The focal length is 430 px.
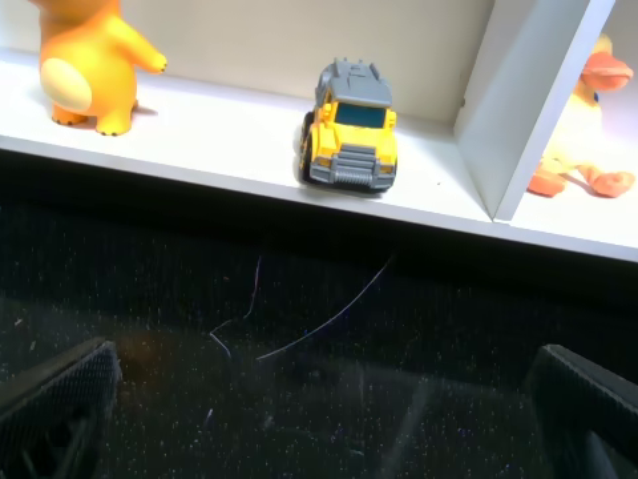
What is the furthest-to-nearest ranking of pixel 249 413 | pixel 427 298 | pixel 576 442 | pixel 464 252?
pixel 464 252
pixel 427 298
pixel 249 413
pixel 576 442

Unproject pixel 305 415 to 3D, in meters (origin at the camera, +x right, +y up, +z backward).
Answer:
(-0.008, -0.104, -0.253)

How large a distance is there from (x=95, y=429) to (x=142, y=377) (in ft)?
0.595

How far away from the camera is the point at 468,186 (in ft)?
1.104

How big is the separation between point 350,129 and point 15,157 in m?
0.384

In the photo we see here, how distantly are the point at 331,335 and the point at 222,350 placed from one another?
0.254 ft

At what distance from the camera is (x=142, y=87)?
416mm

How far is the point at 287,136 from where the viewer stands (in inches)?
14.36

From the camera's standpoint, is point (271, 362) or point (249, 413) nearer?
point (249, 413)

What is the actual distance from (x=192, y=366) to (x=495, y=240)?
327 millimetres

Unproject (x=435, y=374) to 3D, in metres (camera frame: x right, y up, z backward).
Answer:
(0.079, -0.092, -0.295)

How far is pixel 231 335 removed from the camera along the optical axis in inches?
11.55

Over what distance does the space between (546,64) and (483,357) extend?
19.8cm

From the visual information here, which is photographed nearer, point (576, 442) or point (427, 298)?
point (576, 442)

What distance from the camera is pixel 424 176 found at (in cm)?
34.1

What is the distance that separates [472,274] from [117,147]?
316mm

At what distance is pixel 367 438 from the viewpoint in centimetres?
24.8

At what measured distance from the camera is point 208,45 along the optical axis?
0.434 meters

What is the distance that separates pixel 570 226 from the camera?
1.006 feet

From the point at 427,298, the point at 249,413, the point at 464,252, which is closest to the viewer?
the point at 249,413

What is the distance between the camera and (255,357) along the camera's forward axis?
28.3 centimetres

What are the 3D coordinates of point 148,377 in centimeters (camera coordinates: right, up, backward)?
(-10.4, -8.4, -25.6)

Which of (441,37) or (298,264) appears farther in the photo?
(441,37)
